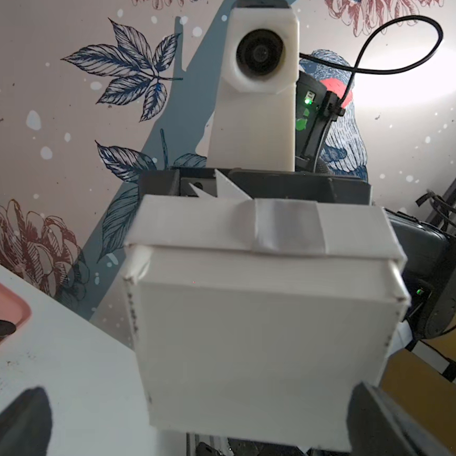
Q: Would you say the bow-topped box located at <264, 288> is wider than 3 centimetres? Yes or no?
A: Yes
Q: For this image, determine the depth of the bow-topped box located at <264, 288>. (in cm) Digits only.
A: 8.8
